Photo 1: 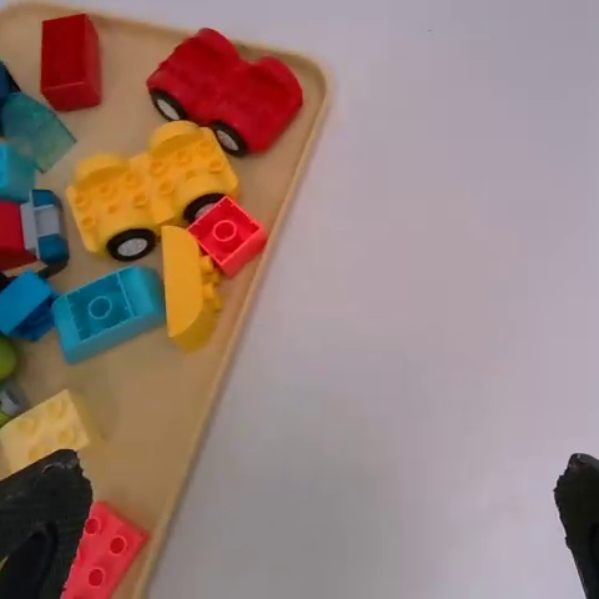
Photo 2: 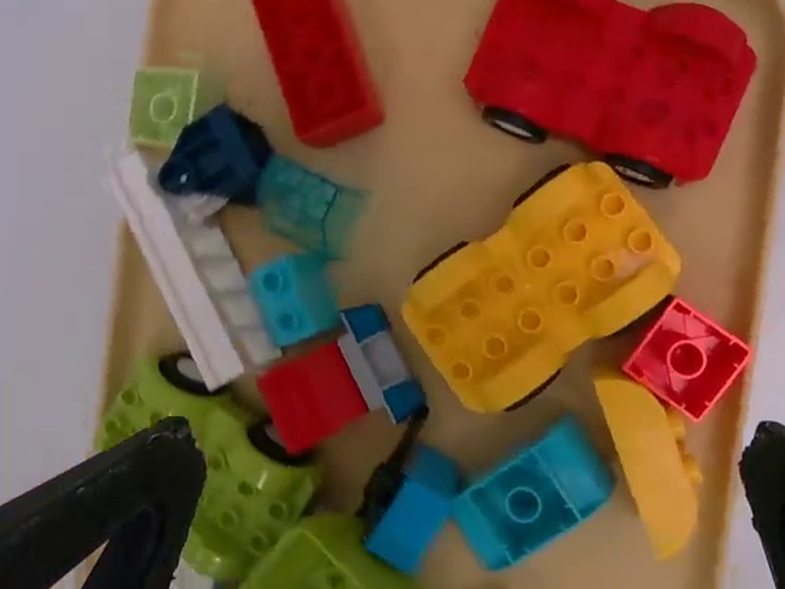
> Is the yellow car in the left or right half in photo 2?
right
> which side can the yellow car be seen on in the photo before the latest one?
left
